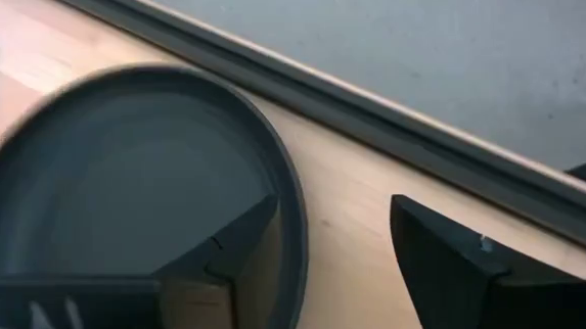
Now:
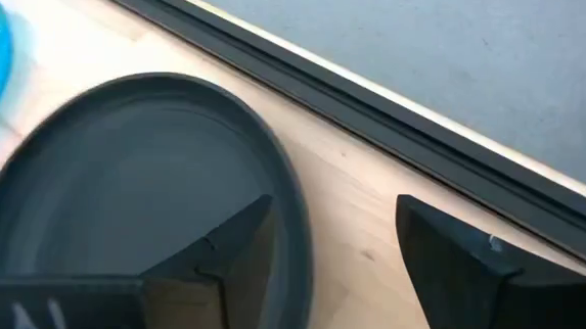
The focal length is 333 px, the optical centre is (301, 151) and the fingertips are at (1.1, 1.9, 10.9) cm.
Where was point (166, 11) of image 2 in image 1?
[126, 15]
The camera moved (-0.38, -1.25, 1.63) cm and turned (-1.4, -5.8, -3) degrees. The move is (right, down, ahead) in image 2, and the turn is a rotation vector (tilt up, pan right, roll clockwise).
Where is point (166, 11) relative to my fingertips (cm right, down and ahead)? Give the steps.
Match in image 1: (126, 15)
Lens distortion: small
Corrected for the turn = (126, 15) rotated by (1.4, 5.8, 3) degrees = (173, 4)
Parallax in x = 173 - 166 = 7 px, too small to triangulate
Estimated depth: about 20.0 cm
Right of the camera = (x - centre x) * depth / focal length = (166 - 301) * 20.0 / 333 = -8.1 cm
Down from the camera = (y - centre y) * depth / focal length = (11 - 151) * 20.0 / 333 = -8.4 cm
Offset = (right, down, depth) - fingertips = (-8.1, -8.4, 20.0) - (1.1, 1.9, 10.9) = (-9.2, -10.3, 9.1) cm
If I closed now, would that point be between the fingertips? no
